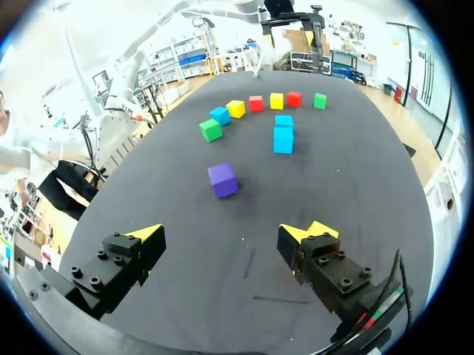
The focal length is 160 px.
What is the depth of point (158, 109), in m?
1.421
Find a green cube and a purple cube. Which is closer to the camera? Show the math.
Green cube: pixel (211, 131), depth ≈ 27.9 cm
Purple cube: pixel (223, 177), depth ≈ 18.5 cm
Depths: 18.5 < 27.9
Answer: purple cube
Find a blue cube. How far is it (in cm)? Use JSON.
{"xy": [219, 114], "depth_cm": 30.3}
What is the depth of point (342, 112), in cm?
29.4
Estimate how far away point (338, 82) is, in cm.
44.8
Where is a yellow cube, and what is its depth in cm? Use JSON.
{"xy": [235, 107], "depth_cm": 31.8}
